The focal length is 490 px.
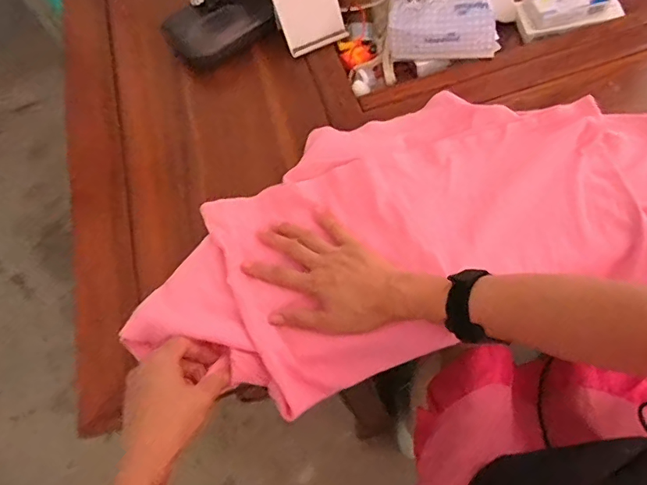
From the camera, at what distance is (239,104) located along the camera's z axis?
67.9 cm

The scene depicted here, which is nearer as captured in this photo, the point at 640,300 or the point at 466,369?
the point at 640,300

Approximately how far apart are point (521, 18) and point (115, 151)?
588mm

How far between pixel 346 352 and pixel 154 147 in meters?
0.36

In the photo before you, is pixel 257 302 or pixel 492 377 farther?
pixel 492 377

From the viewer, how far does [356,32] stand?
714 millimetres

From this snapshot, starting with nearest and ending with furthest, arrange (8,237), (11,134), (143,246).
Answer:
(143,246) → (8,237) → (11,134)

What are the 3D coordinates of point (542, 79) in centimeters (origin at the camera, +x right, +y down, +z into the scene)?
(30.0, -22.2, 64.7)

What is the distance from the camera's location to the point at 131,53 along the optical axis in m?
0.77

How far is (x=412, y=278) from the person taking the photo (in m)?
0.46

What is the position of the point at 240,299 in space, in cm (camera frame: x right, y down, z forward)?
(-8.3, 6.0, 52.4)

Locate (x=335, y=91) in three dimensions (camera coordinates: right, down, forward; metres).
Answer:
(0.019, -0.201, 0.670)

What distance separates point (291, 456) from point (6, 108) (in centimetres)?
149.2

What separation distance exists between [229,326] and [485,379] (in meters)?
0.36

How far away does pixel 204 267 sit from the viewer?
21.41 inches

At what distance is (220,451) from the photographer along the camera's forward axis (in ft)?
3.97

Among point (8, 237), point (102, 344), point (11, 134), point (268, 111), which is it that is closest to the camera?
point (102, 344)

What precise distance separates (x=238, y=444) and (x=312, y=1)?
0.98m

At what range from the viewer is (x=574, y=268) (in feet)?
1.65

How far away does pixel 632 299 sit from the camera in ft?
1.10

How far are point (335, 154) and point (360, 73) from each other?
0.17 m

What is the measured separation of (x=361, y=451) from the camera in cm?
110.6

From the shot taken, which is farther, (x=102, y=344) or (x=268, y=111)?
(x=268, y=111)
